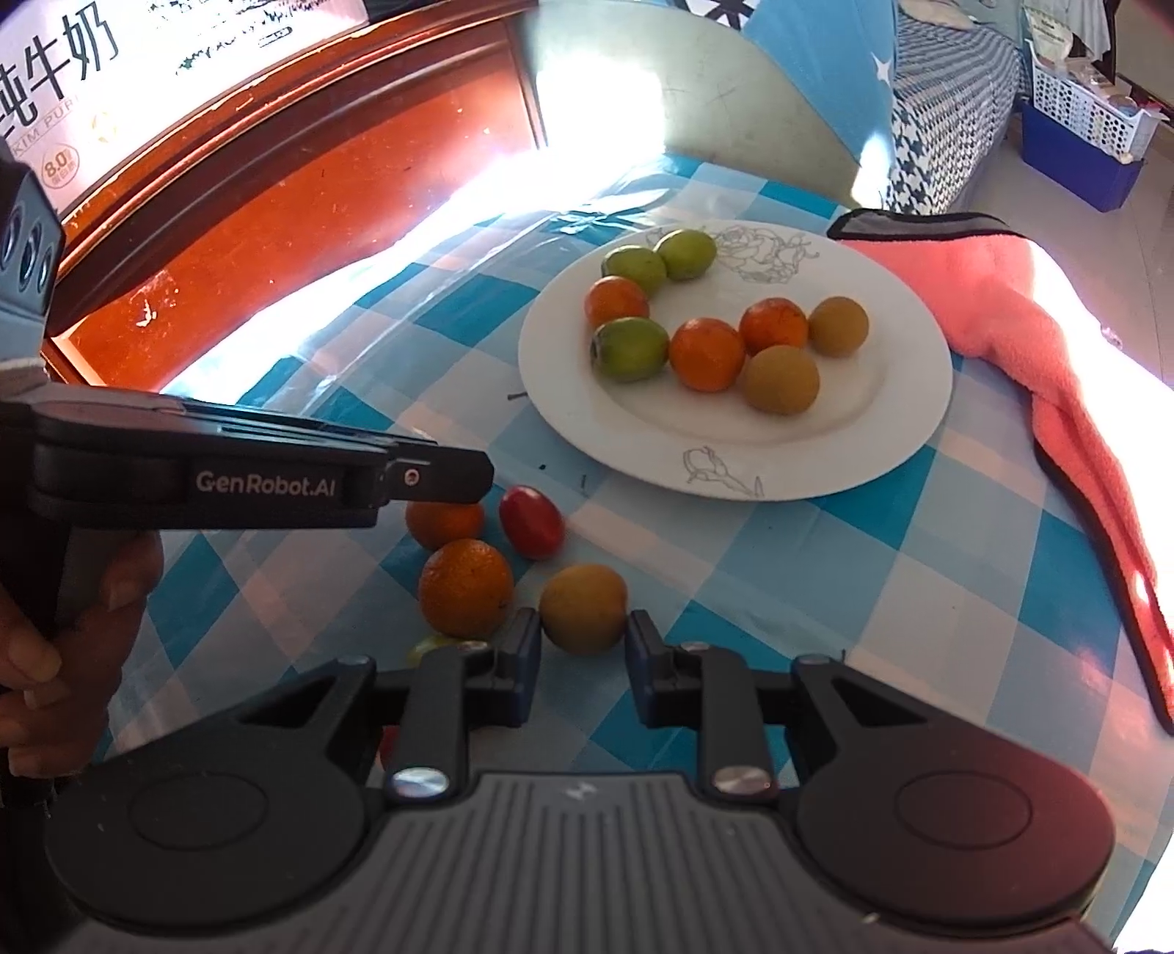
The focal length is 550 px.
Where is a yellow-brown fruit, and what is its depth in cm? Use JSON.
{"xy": [582, 605], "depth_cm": 14.2}
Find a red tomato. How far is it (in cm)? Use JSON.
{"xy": [531, 523], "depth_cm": 19.2}
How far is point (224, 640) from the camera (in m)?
0.208
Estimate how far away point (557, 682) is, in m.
0.174
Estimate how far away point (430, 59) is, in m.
0.318
